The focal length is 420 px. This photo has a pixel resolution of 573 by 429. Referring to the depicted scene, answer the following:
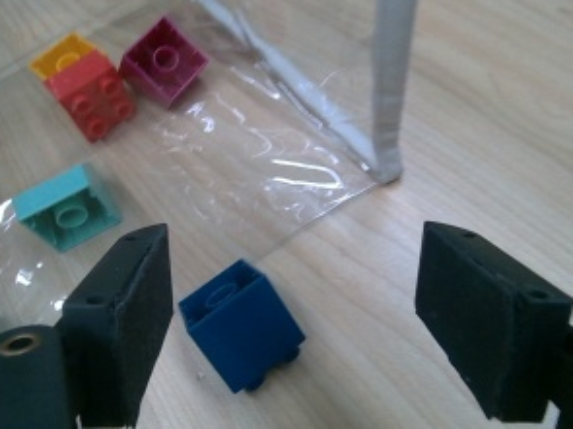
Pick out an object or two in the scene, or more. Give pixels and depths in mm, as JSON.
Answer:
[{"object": "dark blue brick", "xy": [241, 323], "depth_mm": 138}, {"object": "orange-red brick", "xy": [92, 94], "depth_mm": 200}, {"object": "light teal brick", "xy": [67, 206], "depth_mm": 171}, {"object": "magenta brick", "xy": [164, 59], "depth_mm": 214}]

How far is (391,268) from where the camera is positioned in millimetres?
171

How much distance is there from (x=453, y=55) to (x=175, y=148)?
0.151 m

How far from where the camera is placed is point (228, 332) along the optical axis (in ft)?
0.448

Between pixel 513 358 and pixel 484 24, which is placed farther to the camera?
pixel 484 24

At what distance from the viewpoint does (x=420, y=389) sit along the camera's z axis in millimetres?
148

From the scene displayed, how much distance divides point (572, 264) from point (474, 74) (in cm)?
10.4

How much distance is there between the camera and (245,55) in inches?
9.25

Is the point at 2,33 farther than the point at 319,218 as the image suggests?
Yes

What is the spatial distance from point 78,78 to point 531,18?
235 millimetres

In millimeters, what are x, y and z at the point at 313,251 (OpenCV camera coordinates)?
(11, 15, 177)

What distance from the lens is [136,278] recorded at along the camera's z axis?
0.076 metres

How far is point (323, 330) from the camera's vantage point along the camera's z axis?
160 mm

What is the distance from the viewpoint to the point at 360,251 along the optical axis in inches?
6.91

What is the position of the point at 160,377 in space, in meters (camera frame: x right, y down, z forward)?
(-0.048, 0.062, 0.156)

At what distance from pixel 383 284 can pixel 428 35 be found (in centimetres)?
14.6

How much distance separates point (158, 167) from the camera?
20.5 cm

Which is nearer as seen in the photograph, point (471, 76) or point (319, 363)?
point (319, 363)
